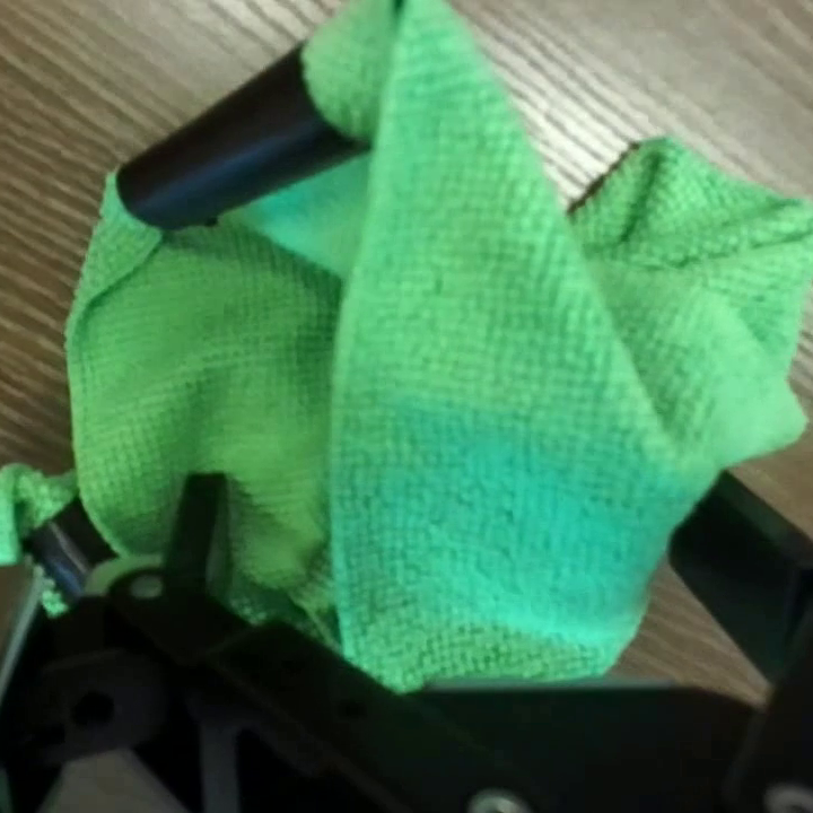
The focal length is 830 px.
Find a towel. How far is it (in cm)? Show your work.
Location: (466, 370)
Edge pixels: (98, 225), (694, 503)
Span in the image = √((694 - 98)² + (503 - 225)²) = 658 px
True span ≈ 10.8 cm
Depth = focal length × true span / span in the image = 830 × 10.8 / 658 = 13.6 cm
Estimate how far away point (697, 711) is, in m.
0.09
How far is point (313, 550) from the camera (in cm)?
15.4
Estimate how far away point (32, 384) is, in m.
0.16
